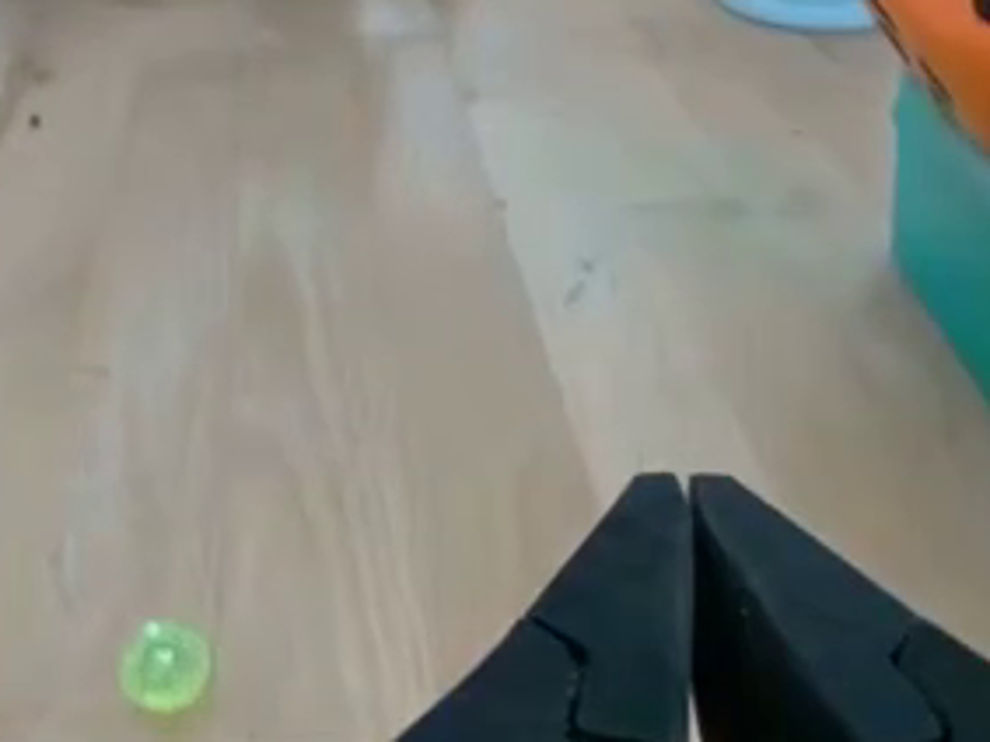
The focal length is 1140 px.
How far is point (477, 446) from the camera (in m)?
0.305
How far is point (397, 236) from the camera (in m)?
0.395
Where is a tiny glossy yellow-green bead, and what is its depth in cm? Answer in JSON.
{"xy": [169, 666], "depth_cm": 23.1}
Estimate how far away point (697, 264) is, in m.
0.385
